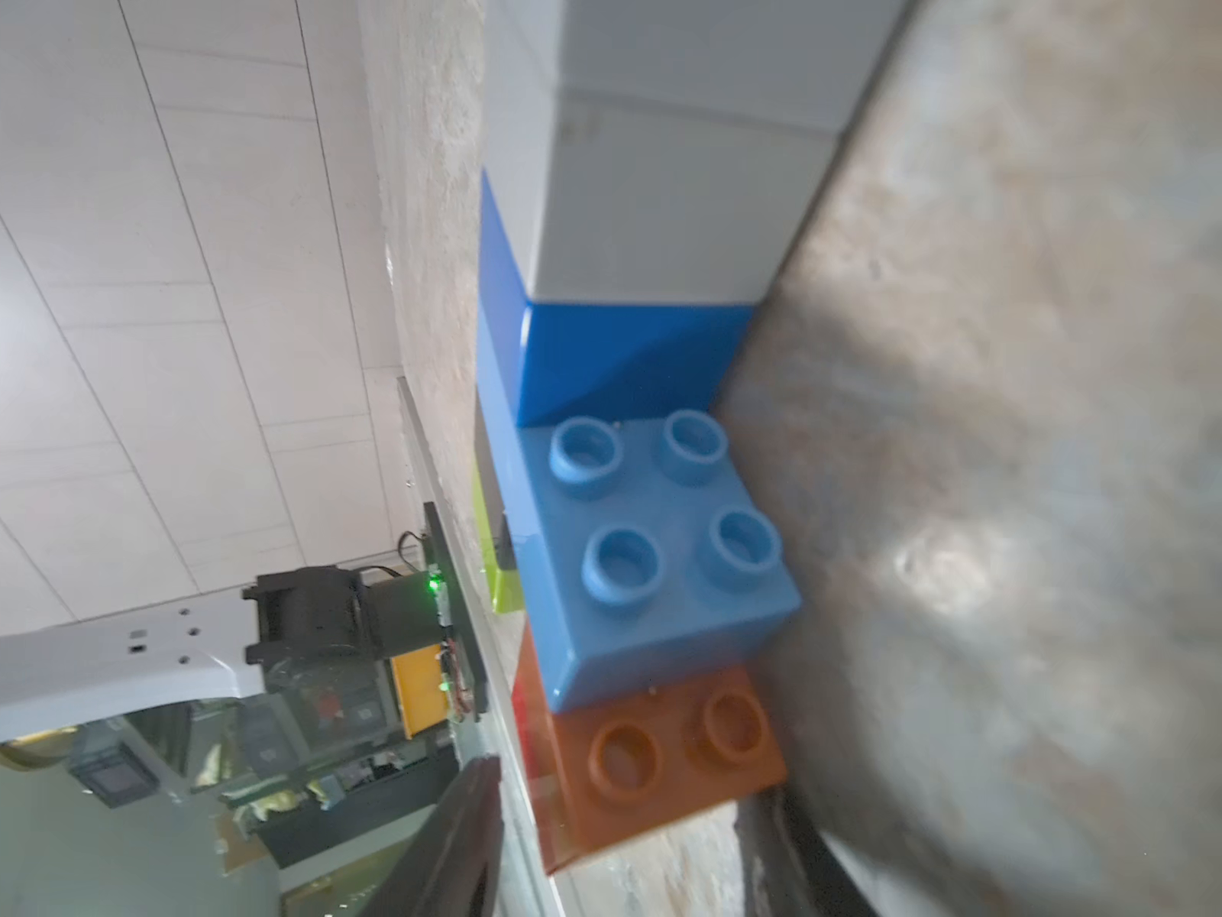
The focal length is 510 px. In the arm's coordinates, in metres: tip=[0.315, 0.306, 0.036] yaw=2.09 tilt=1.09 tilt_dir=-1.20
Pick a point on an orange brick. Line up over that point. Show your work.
Orange brick: at (665, 754)
Spot straight below the gripper: (717, 730)
Error right in the image ≈ 0.017 m (measured parallel to the ground, though from here the point appears left of the landing spot)
Error up in the image ≈ 0.020 m (measured parallel to the ground, though from here the point appears below the landing spot)
Image right, in the arm's axes = (cos(yaw), sin(yaw)) = (cos(2.09), sin(2.09)) = (-0.496, 0.868)
Image up, in the arm's axes = (-sin(yaw), cos(yaw)) = (-0.868, -0.496)
Move = error right * image right + error up * image up = 0.017 * (-0.496, 0.868) + 0.020 * (-0.868, -0.496) = (-0.026, 0.005) m
Goal = tip + move = (0.315, 0.306) + (-0.026, 0.005) = (0.289, 0.311) m
Distance to move = sqrt((-0.026)^2 + 0.005^2) = 0.026 m
Already lined up (within 0.02 m)? 0.026 >= 0.02, so no
